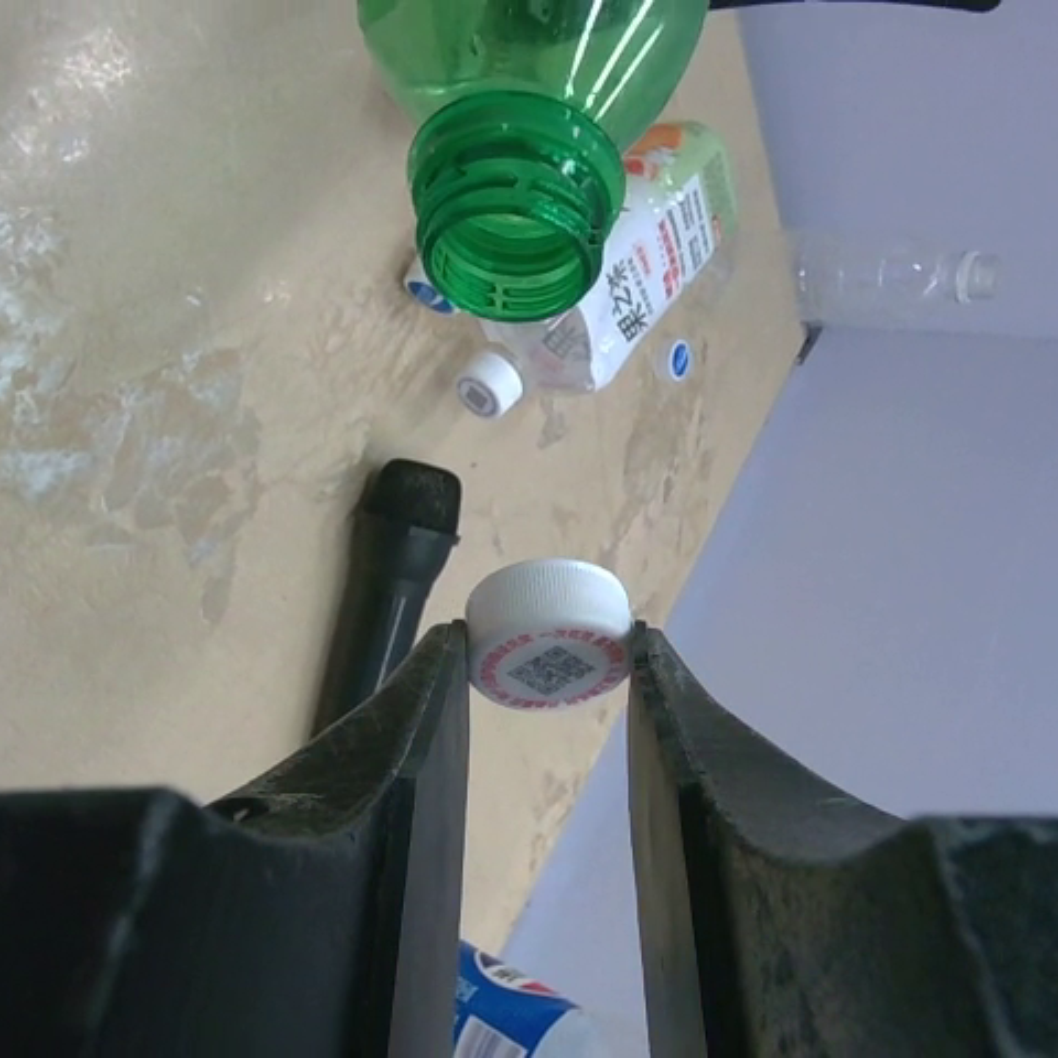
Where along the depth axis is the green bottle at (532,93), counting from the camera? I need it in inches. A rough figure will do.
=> About 5 inches
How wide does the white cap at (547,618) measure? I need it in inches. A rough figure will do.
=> About 1 inch
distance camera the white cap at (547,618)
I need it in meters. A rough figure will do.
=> About 0.14 meters
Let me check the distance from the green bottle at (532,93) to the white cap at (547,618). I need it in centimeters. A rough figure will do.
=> About 8 centimeters
